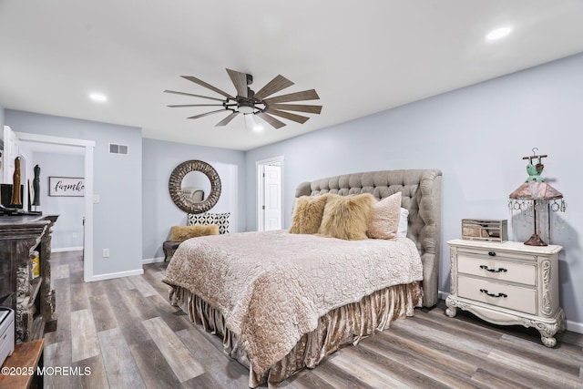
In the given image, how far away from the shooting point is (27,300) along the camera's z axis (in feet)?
5.25

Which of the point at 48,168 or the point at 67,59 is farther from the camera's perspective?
the point at 48,168

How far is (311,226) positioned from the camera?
3320 millimetres

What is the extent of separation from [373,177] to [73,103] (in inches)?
156

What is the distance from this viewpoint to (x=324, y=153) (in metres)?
4.67

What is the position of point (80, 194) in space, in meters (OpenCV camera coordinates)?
(-5.42, 0.00, 7.04)

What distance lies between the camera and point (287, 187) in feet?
17.7

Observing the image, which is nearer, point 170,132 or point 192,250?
point 192,250

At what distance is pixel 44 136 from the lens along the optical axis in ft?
12.5

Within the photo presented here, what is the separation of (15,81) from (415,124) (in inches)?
175

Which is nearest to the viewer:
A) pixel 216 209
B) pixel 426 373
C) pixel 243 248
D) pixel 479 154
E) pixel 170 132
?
pixel 426 373

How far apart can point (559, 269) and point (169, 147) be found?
19.8ft

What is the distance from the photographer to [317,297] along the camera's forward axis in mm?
1958

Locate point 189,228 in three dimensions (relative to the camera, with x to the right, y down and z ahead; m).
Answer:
(-2.02, 0.67, 5.44)

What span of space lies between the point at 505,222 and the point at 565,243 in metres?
0.45

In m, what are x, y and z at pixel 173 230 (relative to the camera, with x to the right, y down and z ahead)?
(-2.33, 0.72, 5.39)

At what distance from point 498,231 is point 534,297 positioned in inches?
23.1

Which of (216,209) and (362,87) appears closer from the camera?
(362,87)

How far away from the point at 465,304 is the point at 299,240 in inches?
66.3

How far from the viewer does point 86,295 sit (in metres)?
3.43

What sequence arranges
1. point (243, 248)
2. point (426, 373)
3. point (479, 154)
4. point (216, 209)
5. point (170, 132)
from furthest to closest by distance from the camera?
point (216, 209) > point (170, 132) > point (479, 154) > point (243, 248) > point (426, 373)

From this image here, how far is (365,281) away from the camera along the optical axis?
234cm

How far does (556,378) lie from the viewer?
5.75ft
